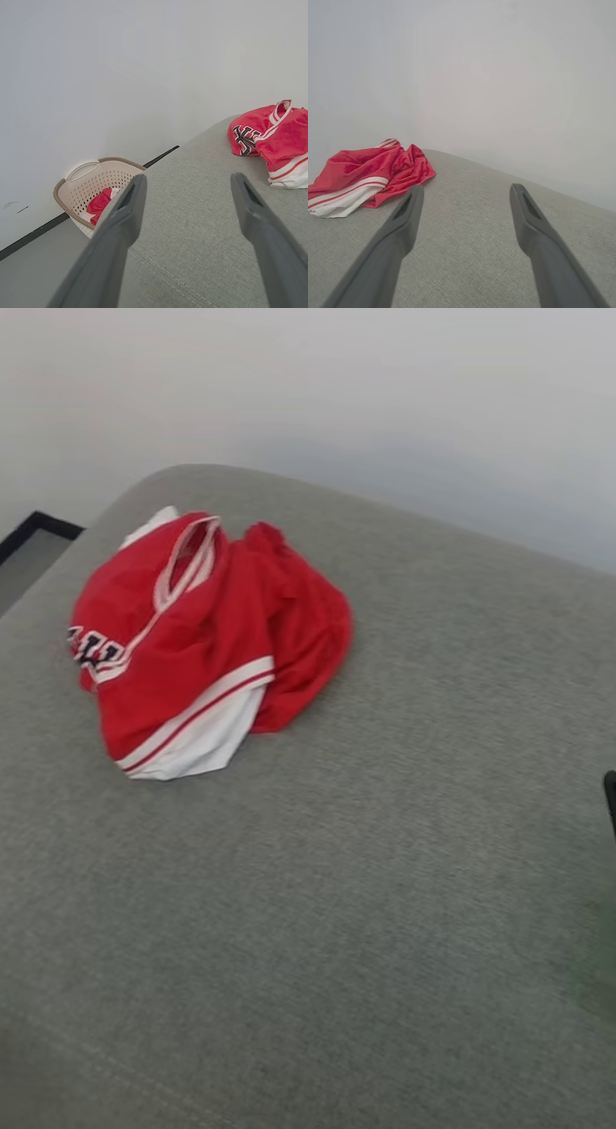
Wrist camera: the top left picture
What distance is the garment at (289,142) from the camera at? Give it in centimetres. Maybe 27.7cm.
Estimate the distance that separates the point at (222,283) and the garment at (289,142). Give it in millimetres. ~205mm
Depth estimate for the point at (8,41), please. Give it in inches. Roughly 21.7in from the viewpoint.
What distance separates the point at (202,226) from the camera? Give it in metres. Close to 0.259m.
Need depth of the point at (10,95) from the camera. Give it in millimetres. Close to 603mm.
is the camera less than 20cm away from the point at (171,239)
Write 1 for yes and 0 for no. 0
